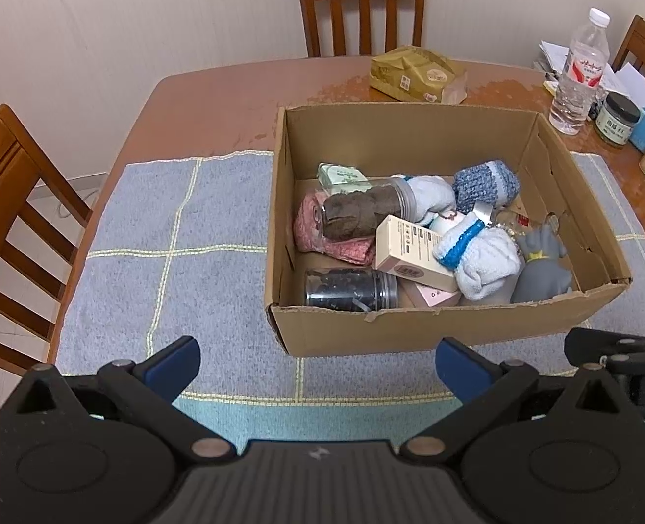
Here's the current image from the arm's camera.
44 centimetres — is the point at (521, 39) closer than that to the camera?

no

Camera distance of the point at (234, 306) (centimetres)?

33.2 centimetres.

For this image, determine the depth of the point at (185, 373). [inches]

Looks like 4.8 inches.

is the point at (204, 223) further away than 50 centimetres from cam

no

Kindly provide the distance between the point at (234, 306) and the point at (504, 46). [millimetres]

Roughly 1250 millimetres in a straight line.

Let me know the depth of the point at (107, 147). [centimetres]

Maybe 129.9 centimetres.

